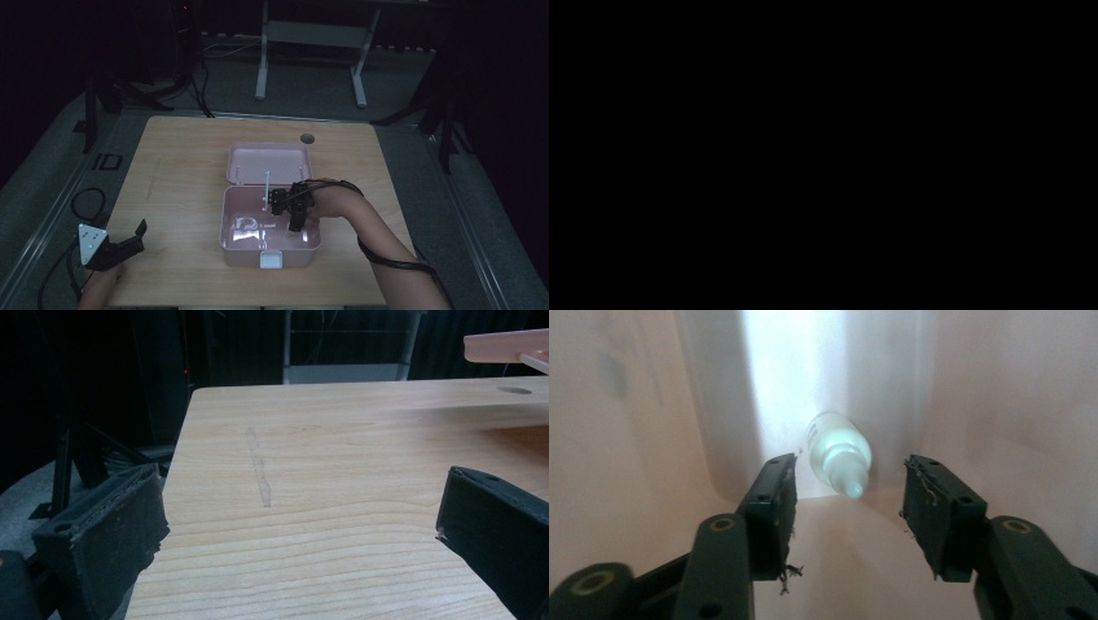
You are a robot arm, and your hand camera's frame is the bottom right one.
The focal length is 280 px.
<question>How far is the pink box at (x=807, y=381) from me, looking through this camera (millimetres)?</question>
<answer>172mm</answer>
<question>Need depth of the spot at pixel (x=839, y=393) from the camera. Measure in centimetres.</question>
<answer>17.6cm</answer>
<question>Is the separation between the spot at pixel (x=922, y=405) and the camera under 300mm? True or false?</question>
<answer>True</answer>
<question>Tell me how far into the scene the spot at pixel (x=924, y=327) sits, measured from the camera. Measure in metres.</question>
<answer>0.165m</answer>
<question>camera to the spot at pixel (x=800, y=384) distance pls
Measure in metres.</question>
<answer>0.173m</answer>
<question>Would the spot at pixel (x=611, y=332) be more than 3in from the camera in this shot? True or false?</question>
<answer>True</answer>
